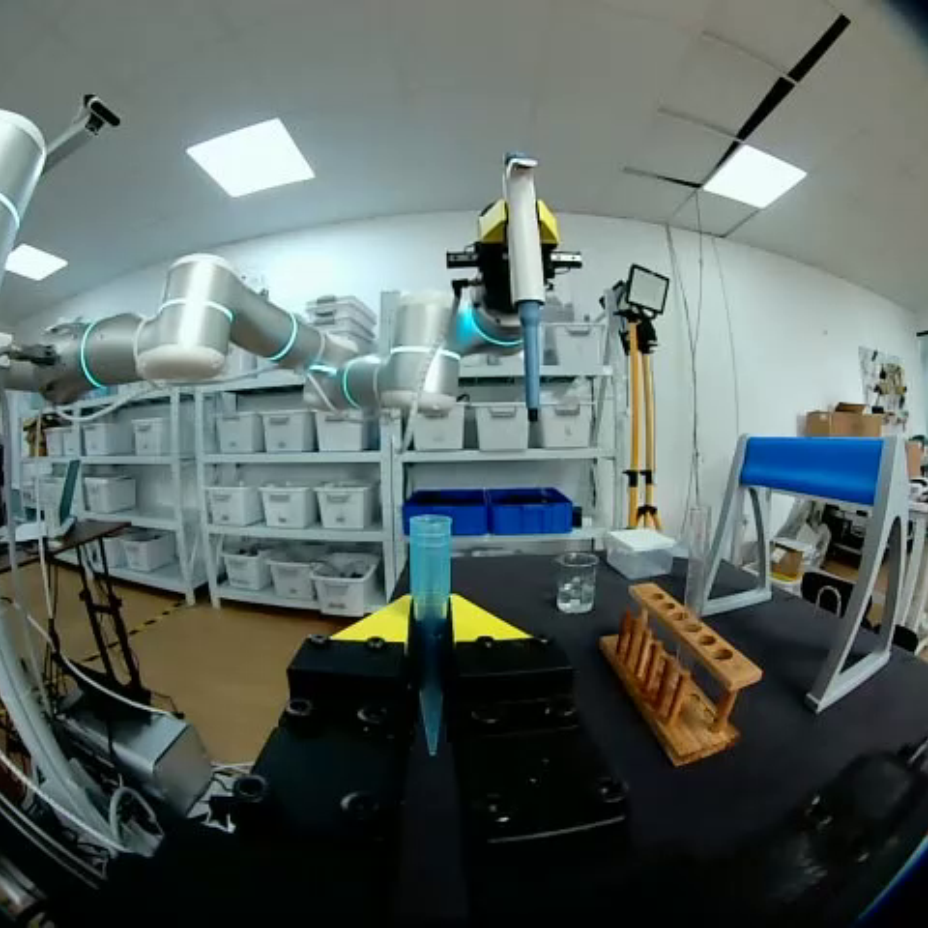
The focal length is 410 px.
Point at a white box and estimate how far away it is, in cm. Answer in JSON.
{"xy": [345, 501], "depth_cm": 211.4}
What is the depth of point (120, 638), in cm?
107.1
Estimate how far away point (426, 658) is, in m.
0.107
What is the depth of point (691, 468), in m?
2.441
